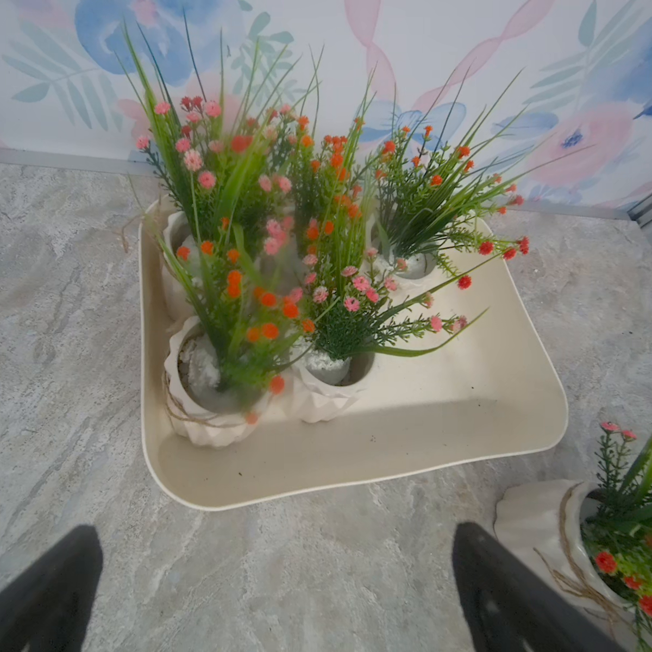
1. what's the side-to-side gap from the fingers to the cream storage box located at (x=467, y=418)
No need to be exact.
I'd say 8 inches to the right.
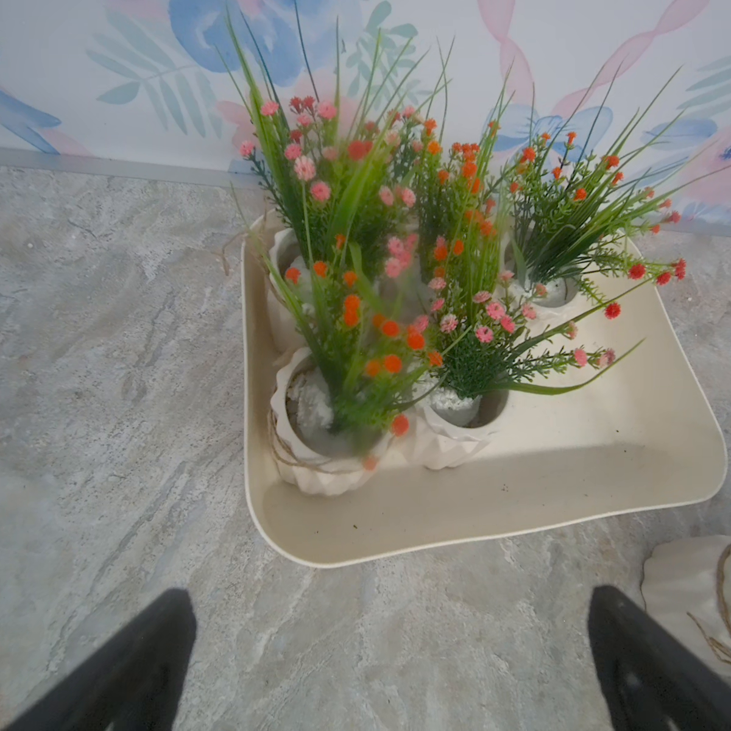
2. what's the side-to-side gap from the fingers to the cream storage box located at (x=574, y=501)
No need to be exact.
I'd say 6 inches to the right.
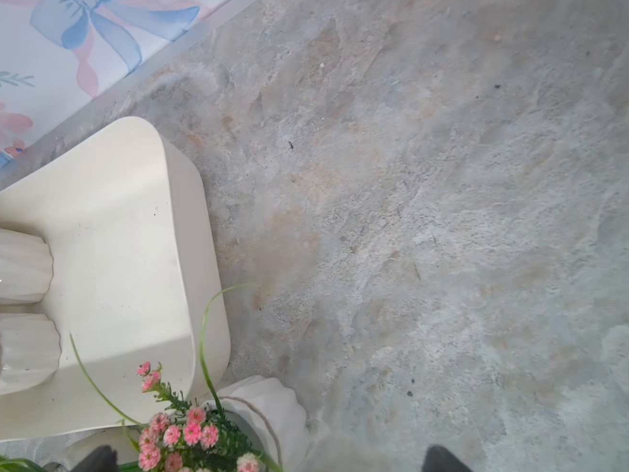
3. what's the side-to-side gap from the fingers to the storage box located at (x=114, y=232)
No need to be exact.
I'd say 8 inches to the left.
